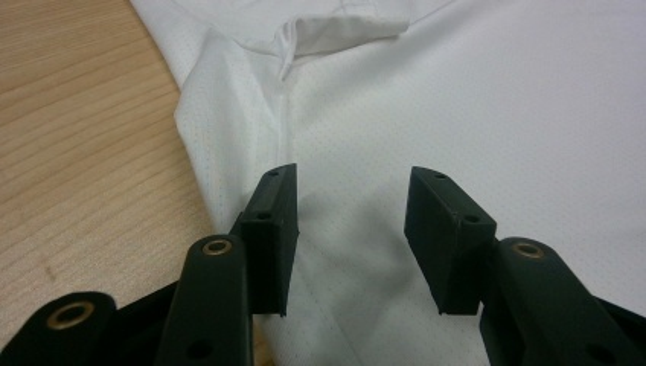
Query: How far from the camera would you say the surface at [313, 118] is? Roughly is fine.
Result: 14 cm
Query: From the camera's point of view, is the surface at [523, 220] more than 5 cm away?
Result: yes
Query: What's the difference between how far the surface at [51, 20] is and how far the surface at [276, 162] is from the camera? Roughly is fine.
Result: 4 cm
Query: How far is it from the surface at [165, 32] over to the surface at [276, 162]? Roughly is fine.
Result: 9 cm
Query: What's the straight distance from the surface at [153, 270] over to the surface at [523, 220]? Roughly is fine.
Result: 13 cm
